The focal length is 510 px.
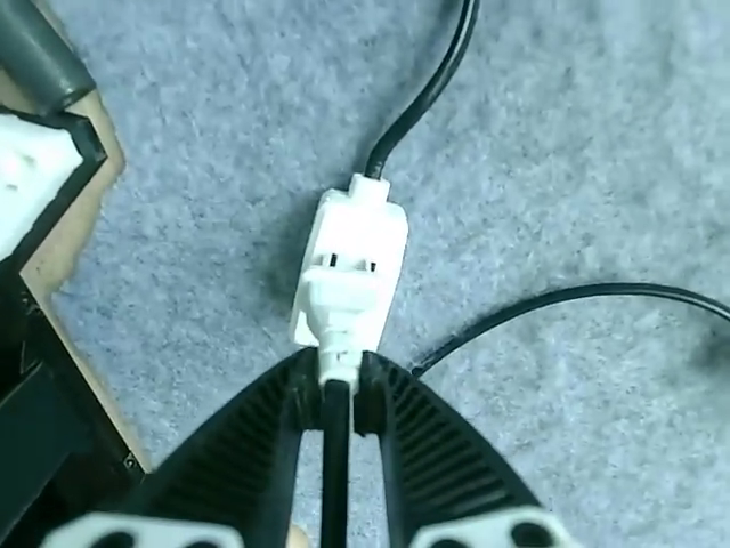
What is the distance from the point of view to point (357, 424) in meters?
0.12

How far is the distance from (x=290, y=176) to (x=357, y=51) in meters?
0.04

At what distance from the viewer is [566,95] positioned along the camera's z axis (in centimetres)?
14.9

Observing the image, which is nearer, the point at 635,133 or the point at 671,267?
the point at 635,133

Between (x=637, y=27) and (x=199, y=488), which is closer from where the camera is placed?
(x=199, y=488)

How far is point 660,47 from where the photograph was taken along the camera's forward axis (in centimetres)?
14.3

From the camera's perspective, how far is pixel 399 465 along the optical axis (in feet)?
0.30

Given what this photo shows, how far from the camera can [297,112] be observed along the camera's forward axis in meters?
0.15

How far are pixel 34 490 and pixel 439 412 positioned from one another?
6.04 inches

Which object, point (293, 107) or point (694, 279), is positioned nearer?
point (293, 107)

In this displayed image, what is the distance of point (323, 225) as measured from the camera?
0.15 metres

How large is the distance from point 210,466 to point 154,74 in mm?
113

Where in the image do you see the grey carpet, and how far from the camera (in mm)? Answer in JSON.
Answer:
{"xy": [592, 137], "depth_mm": 154}

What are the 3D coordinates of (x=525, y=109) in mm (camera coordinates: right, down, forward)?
(43, -48, 151)

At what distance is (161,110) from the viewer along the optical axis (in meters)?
0.15

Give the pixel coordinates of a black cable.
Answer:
(422, 98)

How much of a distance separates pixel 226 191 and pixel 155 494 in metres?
0.10

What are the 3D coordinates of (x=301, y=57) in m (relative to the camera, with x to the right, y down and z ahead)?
(-0.022, -0.061, 0.145)

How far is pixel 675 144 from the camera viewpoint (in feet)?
0.51
